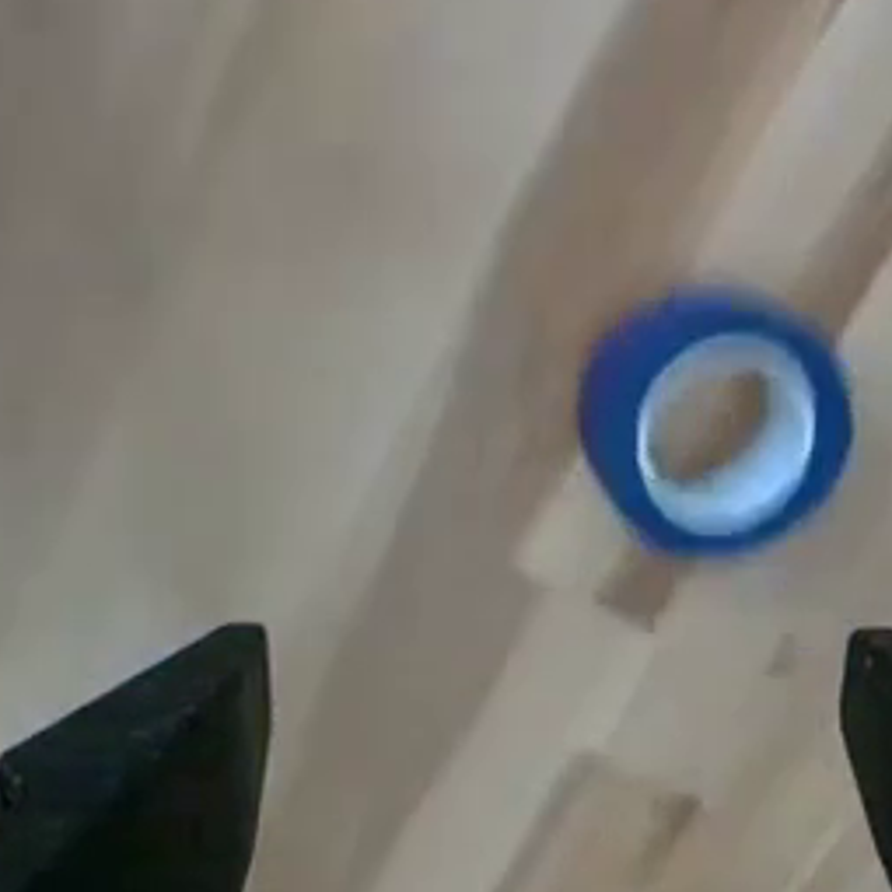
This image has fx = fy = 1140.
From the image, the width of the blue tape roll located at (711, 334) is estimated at 2.3 inches.
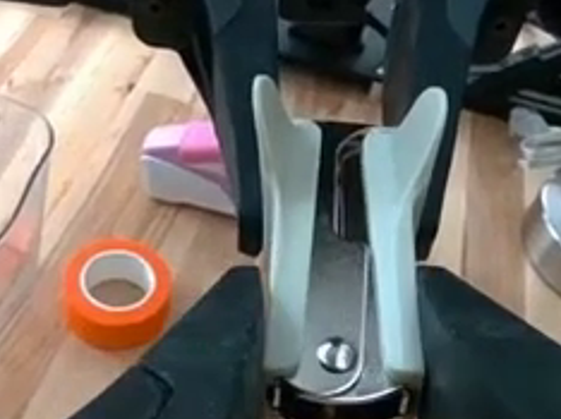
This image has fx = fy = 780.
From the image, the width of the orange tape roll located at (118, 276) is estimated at 2.3 inches.
